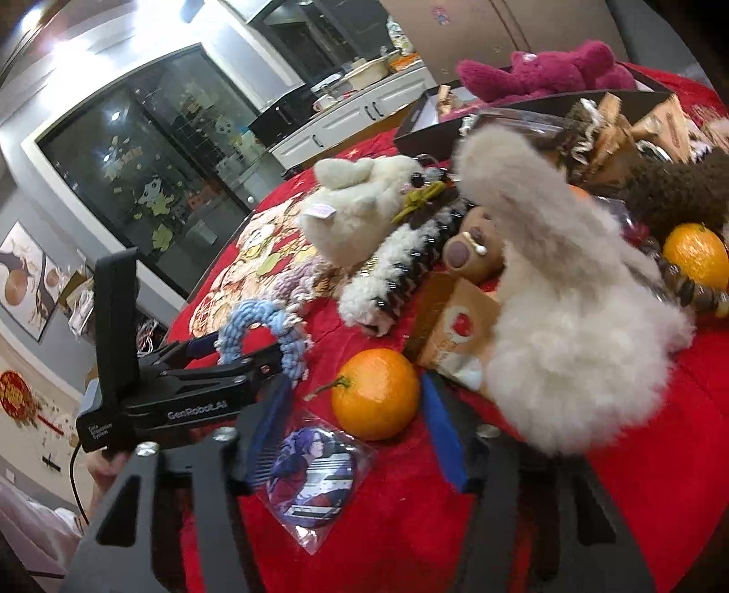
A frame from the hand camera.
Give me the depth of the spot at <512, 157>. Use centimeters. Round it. approximately 5 cm
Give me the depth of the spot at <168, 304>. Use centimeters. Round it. approximately 130 cm
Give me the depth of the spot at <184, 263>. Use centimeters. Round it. approximately 146 cm
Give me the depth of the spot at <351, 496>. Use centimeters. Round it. approximately 10 cm
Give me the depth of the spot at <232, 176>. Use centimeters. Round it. approximately 172 cm
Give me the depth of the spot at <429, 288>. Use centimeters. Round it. approximately 9 cm
